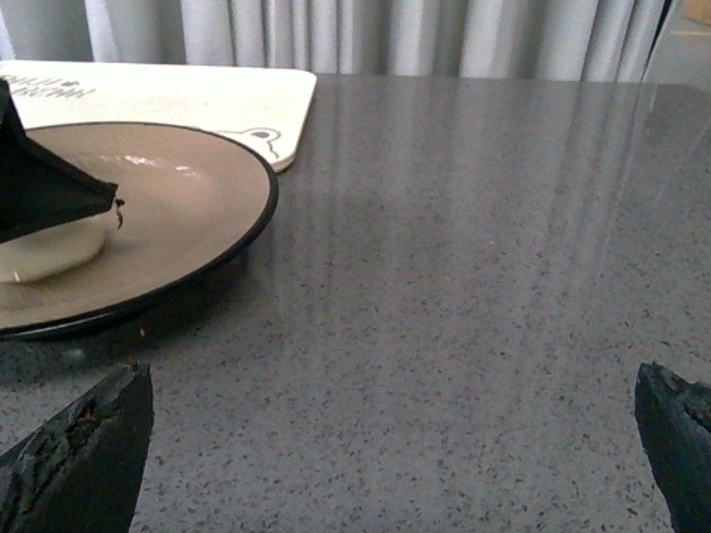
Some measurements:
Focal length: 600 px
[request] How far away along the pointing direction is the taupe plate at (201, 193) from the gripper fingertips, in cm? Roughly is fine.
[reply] Around 24 cm.
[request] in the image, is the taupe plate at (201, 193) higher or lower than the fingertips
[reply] Higher.
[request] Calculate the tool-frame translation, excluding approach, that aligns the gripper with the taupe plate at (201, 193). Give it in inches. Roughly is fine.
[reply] Left by 3 in, then down by 3 in.
